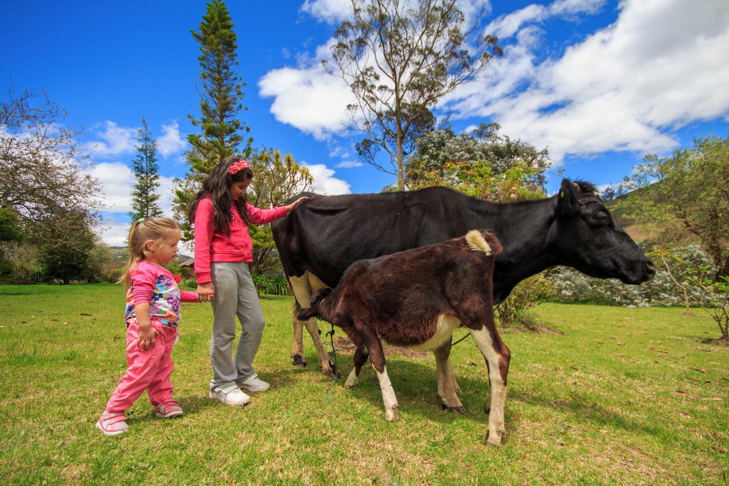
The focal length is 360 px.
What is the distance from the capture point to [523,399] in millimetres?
4293

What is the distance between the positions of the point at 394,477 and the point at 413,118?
2680 cm

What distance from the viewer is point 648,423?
12.3 feet

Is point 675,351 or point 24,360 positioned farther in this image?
point 675,351

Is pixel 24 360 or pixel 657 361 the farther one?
pixel 657 361

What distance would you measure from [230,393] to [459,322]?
2476mm

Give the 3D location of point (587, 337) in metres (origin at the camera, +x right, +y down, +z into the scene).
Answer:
(6.07, 2.57, 9.77)

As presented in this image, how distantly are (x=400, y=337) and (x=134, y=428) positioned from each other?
2459 mm

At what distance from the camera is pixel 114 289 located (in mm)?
20766

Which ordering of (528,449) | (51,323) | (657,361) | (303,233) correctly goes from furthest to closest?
(51,323)
(657,361)
(303,233)
(528,449)

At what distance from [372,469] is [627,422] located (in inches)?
115

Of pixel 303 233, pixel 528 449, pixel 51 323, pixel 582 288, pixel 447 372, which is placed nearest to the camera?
pixel 528 449

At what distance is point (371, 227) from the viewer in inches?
172

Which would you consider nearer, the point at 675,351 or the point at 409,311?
the point at 409,311

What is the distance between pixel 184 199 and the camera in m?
18.8

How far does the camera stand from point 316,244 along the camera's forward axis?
4527mm

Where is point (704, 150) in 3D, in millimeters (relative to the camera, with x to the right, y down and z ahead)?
(19485, -5283, 20547)

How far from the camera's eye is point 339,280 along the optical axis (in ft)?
15.0

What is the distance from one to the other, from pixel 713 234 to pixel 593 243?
74.3 ft

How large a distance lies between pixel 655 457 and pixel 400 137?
25.7 metres

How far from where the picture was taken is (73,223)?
1512cm

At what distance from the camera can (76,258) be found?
27.3 meters

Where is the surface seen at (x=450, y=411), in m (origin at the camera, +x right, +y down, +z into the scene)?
(0.90, 1.75, 3.73)
